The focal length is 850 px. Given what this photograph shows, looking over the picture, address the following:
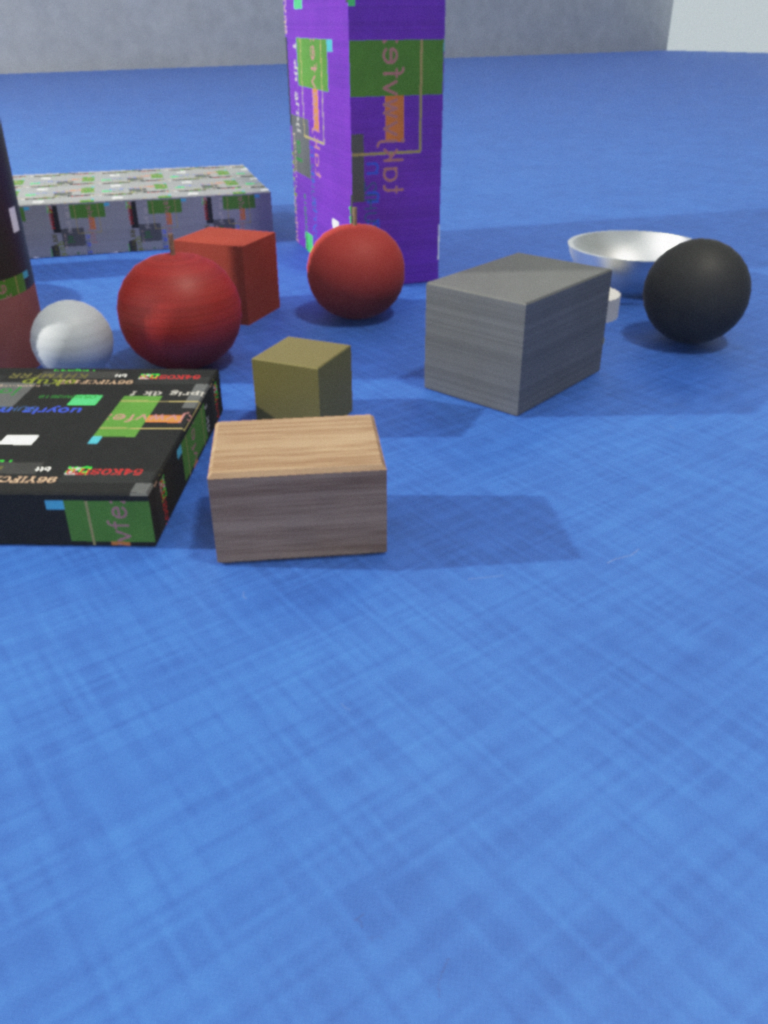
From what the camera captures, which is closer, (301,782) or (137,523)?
(301,782)

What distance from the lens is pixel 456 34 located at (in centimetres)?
414.0

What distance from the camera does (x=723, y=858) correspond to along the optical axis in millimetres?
187

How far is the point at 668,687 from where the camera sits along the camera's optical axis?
23.5 cm

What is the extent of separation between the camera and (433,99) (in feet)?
1.778

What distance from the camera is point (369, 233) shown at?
496mm

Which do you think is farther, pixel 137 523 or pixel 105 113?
pixel 105 113

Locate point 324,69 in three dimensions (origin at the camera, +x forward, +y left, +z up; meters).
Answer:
(0.562, 0.039, 0.292)

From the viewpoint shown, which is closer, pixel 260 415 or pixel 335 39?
pixel 260 415

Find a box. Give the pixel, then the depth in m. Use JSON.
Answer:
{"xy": [515, 330], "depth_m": 0.377}

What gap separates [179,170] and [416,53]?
338 mm

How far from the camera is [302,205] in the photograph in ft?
2.208

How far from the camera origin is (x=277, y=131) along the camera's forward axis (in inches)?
56.18

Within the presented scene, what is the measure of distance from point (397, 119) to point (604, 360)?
0.216m

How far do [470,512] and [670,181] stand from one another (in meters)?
0.804

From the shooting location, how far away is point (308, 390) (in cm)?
36.7

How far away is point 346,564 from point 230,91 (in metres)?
2.297

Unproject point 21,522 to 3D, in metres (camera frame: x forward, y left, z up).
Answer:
(0.296, 0.126, -0.004)
